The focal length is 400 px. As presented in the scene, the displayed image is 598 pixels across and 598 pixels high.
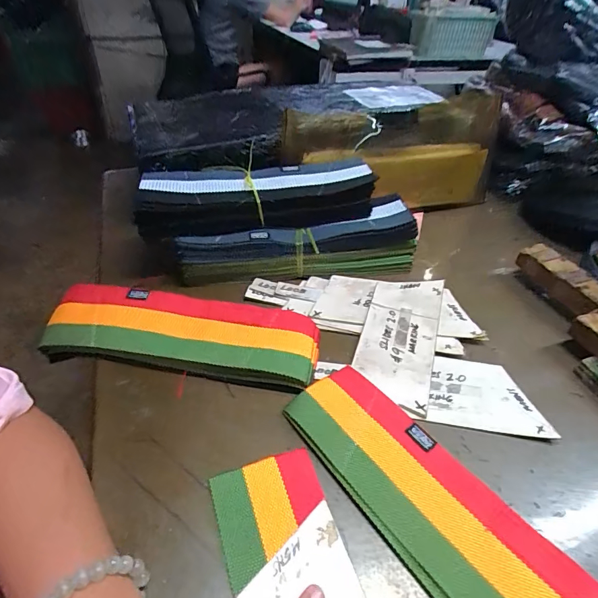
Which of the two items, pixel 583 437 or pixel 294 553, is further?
pixel 583 437

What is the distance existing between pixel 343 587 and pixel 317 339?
0.684ft

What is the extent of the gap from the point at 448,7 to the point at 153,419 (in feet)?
5.16

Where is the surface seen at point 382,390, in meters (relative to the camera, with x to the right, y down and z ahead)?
(0.077, 0.084, 0.372)

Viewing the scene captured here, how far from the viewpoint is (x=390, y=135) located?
57.7cm

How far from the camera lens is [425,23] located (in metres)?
1.27

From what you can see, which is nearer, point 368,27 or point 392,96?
point 392,96

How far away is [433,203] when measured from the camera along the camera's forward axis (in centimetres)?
62.7

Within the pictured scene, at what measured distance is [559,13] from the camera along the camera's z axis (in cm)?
58.8

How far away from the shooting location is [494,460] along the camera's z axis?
0.33 m

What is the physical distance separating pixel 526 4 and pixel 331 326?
2.062 ft

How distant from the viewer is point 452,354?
1.345 feet

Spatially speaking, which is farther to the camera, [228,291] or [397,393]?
[228,291]

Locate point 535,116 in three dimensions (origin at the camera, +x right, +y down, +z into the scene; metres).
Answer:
(0.353, -0.272, 0.602)

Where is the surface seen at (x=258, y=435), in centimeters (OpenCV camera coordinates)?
(-3.4, 11.7, 34.5)

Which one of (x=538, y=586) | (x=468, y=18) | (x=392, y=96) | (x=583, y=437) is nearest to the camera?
(x=538, y=586)

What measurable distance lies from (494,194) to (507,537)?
22.24 inches

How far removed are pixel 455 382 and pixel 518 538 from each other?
0.451 feet

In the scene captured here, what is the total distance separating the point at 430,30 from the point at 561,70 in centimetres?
88.9

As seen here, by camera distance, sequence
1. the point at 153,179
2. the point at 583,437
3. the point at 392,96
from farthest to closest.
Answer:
1. the point at 392,96
2. the point at 153,179
3. the point at 583,437

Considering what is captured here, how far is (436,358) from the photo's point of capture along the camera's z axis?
406mm

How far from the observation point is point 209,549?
0.28m

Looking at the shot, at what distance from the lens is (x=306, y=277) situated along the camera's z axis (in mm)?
496
